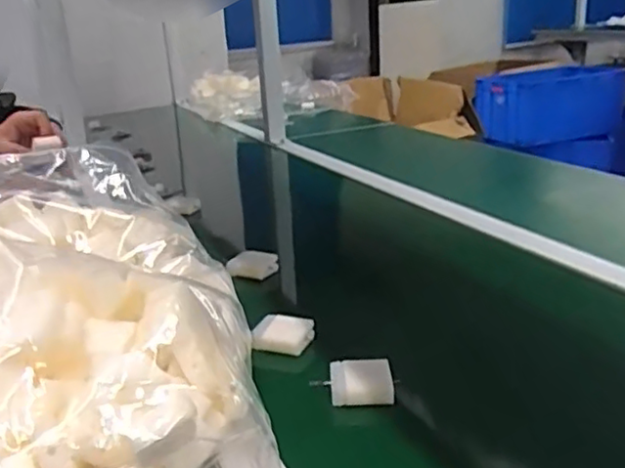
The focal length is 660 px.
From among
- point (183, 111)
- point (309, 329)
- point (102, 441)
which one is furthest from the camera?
point (183, 111)

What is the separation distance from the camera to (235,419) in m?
0.439

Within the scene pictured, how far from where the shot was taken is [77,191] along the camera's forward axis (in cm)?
76.4

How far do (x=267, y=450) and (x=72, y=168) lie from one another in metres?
0.486

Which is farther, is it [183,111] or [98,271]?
[183,111]

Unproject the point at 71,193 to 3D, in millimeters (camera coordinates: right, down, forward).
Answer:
(-282, -48, 760)

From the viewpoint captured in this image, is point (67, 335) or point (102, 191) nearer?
point (67, 335)

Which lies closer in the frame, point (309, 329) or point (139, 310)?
point (139, 310)

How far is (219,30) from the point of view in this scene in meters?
2.042

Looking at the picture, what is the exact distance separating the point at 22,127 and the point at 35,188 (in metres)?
0.210

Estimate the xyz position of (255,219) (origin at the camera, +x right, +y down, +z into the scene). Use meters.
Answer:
(-0.171, -0.044, 1.980)

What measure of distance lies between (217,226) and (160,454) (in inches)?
66.48

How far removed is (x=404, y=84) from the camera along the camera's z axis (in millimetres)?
2214

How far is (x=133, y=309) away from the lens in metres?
0.477

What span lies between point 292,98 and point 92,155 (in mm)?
1050

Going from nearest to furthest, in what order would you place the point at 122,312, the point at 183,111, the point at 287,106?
the point at 122,312, the point at 287,106, the point at 183,111

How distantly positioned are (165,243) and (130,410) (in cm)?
32.0

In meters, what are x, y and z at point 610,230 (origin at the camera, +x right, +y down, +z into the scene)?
(0.471, -0.005, 1.102)

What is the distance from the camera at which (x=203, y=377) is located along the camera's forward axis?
0.466 metres

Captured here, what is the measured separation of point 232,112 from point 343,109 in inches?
11.94

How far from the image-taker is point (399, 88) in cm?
223.2

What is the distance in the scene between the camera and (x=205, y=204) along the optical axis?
78.30 inches

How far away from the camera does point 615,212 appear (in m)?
1.091
